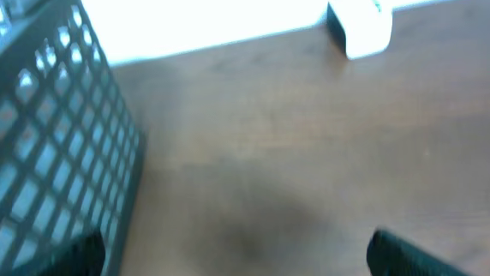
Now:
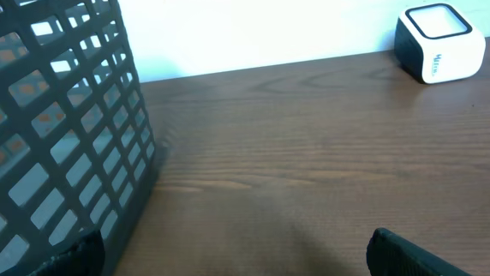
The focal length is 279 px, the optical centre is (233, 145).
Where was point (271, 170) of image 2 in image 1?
[233, 144]
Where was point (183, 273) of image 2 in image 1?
[178, 228]
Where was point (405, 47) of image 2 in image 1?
[334, 25]
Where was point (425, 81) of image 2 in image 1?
[348, 57]
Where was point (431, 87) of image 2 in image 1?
[353, 60]
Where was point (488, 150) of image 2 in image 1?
[385, 113]
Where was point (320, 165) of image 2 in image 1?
[269, 136]
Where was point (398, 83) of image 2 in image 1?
[330, 57]
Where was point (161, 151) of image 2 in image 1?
[143, 137]
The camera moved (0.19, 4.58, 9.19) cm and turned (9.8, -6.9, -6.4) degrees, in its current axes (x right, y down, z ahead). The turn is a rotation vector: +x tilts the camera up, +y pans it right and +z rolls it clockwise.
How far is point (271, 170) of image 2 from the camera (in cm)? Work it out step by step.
In image 1: (233, 144)
Lens distortion: small
With the camera's turn undone = (233, 144) rotated by (-9.8, 6.9, 6.4) degrees = (264, 194)
Disparity in y = 194 - 170 = 24 px
Pixels from centre = 194 - 145 = 49 px
Depth = (focal length * move down - pixels from centre * move ahead) / disparity = (279 * 4.58 - 49 * 9.19) / 24 = (1277.82 - 450.31) / 24 = 827.51 / 24 = 34.5 cm
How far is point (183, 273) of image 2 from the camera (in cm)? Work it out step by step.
In image 1: (178, 228)
Lens distortion: small
With the camera's turn undone = (178, 228) rotated by (-9.8, 6.9, 6.4) degrees = (198, 276)
Disparity in x = 198 - 183 = 15 px
Pixels from centre = 198 - 233 = -35 px
Depth = (focal length * move right - pixels from centre * move ahead) / disparity = (279 * 0.19 - (-35) * 9.19) / 15 = (53.01 - (-321.65)) / 15 = 374.66 / 15 = 25.0 cm
